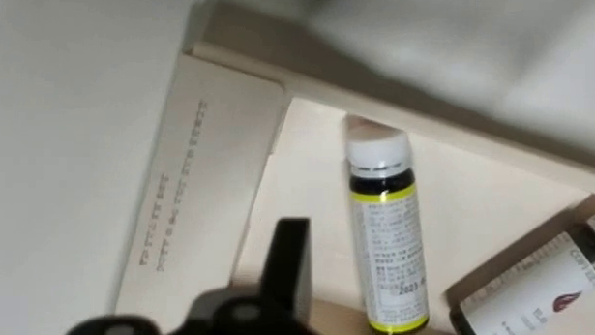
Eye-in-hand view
Query: For someone standing opposite the camera and facing it, is the small bottle at x=568, y=267 to their left or right of the white cap at x=379, y=151? Answer in JSON.
Result: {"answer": "left"}
Query: Mirror this picture across its horizontal midline: is the small bottle at x=568, y=267 now right or left of centre? Answer in JSON.
Result: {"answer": "right"}
